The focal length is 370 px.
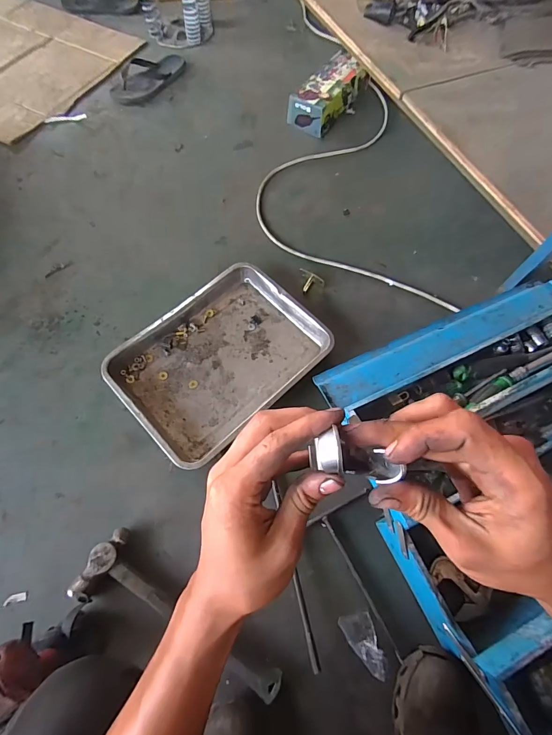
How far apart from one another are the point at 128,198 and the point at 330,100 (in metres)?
0.57

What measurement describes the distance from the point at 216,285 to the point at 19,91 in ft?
2.91

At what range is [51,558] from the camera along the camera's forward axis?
0.60m

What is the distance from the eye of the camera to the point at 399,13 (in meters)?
0.94

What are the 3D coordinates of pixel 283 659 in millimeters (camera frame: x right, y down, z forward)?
(11, 442, 557)

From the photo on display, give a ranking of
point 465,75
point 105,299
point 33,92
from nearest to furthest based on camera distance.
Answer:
point 105,299 < point 465,75 < point 33,92

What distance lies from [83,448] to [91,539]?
0.513ft

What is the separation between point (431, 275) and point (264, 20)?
105.2cm

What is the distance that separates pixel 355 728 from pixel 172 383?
618 mm

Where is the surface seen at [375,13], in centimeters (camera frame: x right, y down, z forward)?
(25.3, -90.2, 93.9)

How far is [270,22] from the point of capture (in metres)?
1.20

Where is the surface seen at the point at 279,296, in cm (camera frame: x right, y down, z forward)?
(0.6, -15.1, 77.9)

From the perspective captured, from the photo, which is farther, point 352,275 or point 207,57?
point 207,57

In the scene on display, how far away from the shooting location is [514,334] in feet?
2.01

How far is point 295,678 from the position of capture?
549mm

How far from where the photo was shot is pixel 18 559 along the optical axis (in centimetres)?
59.6

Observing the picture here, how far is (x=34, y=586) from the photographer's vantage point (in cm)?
58.5

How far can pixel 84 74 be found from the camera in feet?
3.58

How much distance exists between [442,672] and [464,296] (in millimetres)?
705

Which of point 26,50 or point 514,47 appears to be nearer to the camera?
point 514,47

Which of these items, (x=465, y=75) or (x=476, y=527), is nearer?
(x=476, y=527)

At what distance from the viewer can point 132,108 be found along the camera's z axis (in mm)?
1040

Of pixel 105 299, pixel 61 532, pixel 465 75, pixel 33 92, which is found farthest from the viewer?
pixel 33 92
